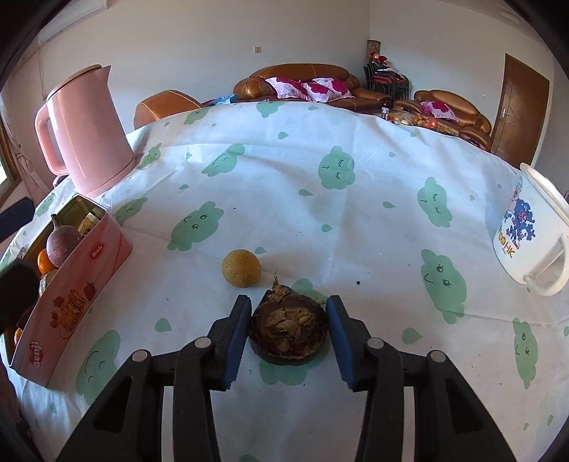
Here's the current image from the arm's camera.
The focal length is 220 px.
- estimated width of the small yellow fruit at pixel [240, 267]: 27 millimeters.
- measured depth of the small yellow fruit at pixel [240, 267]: 136 millimeters.
